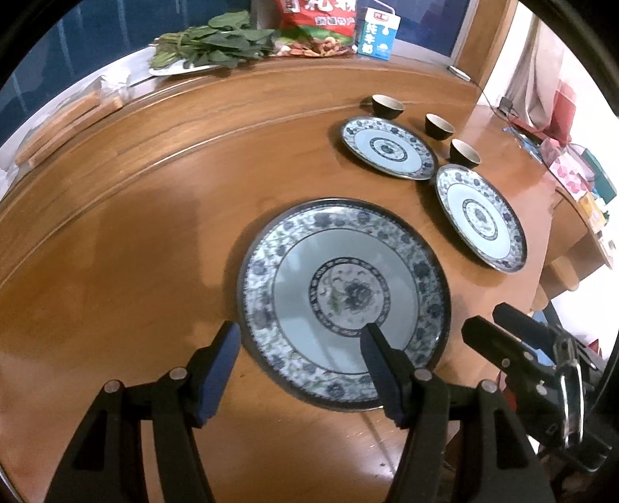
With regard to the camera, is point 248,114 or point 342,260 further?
point 248,114

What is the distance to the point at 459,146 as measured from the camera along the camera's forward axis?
1.063ft

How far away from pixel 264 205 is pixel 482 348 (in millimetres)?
214

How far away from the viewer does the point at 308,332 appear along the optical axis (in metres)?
0.166

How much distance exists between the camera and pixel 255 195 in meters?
0.233

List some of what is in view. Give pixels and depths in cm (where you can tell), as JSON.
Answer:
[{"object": "red snack bag", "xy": [317, 24]}, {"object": "round wooden table", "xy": [151, 192], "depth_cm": 22.1}, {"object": "blue milk carton", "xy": [378, 33]}]

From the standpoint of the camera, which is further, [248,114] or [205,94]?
[248,114]

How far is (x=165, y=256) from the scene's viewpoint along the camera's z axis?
18.7 centimetres

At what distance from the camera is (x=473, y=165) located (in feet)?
0.988

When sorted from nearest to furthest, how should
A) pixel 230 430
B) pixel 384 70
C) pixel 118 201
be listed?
pixel 230 430, pixel 118 201, pixel 384 70

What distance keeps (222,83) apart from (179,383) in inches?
11.48

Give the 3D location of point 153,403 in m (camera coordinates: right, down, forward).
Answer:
(-0.046, 0.044, 0.049)

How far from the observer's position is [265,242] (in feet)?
0.615

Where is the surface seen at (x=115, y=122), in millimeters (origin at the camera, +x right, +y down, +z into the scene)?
(-202, -142, 164)

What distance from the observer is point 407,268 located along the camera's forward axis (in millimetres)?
203

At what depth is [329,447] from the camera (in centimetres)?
12.9

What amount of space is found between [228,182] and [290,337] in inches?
6.72

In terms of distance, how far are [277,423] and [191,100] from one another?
0.323m
